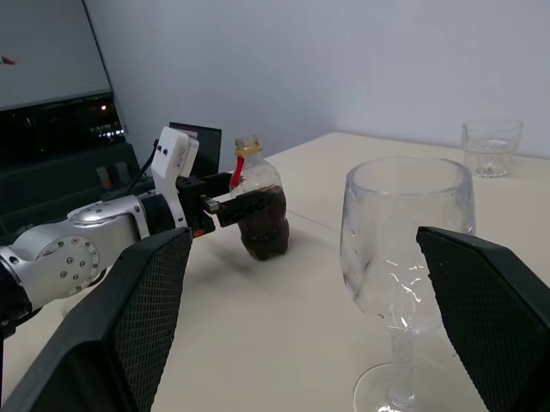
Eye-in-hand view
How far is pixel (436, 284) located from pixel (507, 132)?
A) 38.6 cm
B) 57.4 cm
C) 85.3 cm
B)
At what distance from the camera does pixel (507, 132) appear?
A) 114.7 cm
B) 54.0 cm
B)
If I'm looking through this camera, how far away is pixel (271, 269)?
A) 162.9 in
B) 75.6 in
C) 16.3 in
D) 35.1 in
C)
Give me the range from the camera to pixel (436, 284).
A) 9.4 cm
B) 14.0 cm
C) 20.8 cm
A)
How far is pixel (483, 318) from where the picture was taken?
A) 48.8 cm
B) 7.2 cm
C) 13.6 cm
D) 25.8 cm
B)
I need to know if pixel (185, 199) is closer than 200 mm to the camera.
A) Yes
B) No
B)
